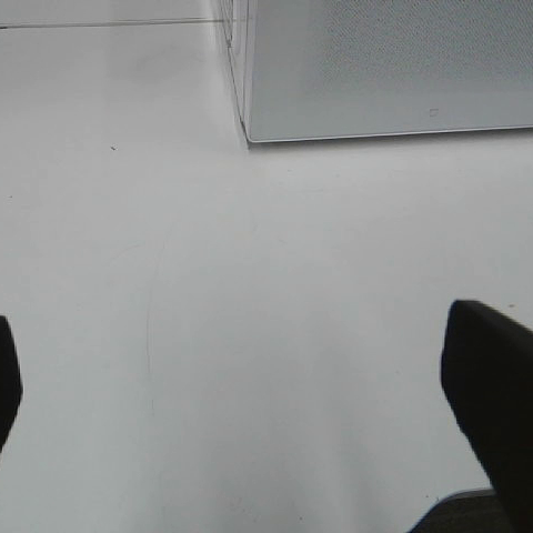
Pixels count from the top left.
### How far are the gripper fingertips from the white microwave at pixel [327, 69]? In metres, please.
0.40

